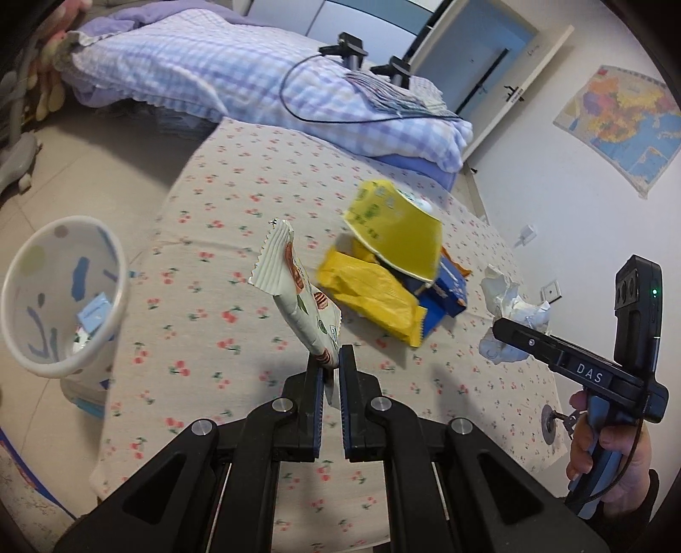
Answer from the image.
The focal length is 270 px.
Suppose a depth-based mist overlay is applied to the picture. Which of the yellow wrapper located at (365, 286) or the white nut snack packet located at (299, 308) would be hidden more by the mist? the yellow wrapper
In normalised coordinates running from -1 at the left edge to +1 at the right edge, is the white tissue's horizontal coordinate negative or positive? positive
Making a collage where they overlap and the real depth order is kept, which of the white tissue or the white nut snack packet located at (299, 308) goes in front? the white nut snack packet
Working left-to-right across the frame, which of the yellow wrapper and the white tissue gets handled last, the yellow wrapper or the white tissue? the white tissue
